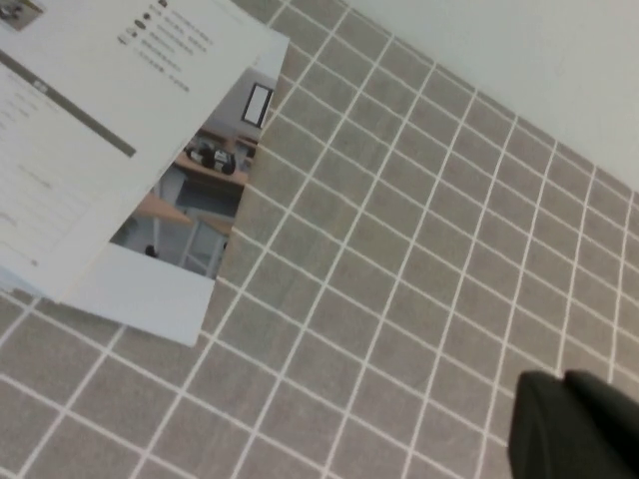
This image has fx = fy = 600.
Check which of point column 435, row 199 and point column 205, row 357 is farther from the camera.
Point column 435, row 199.
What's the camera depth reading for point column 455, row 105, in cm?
55.6 centimetres.
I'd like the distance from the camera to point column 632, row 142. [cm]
56.1 centimetres.
